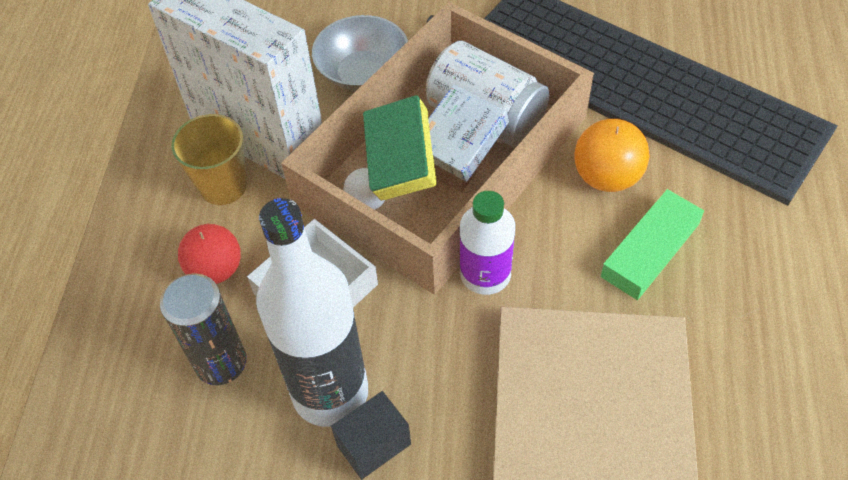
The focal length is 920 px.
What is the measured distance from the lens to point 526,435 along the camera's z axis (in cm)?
85.1

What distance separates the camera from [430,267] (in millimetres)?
920

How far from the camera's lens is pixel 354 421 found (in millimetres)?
834

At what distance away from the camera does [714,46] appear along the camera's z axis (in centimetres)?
114.6

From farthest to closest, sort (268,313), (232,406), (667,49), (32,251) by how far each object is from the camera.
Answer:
(32,251) → (667,49) → (232,406) → (268,313)

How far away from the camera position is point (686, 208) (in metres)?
0.98

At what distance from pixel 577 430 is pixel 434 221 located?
0.933ft

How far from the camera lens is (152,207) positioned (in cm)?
103.7

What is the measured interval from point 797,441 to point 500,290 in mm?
319

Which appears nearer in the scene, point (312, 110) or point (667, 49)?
point (312, 110)

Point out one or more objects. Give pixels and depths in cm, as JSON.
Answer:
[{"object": "jar", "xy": [490, 87], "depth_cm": 101.0}, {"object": "can", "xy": [203, 328], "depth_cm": 81.5}]

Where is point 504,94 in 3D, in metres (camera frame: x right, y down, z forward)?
(0.088, -0.159, 1.003)

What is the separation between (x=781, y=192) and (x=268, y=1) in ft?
2.25

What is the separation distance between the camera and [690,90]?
1.08 meters

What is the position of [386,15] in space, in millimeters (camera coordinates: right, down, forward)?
(-49, -292, 1196)

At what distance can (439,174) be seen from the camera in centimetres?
102.9

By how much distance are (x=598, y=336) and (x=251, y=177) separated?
43.3cm

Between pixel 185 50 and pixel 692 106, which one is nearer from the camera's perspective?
pixel 185 50
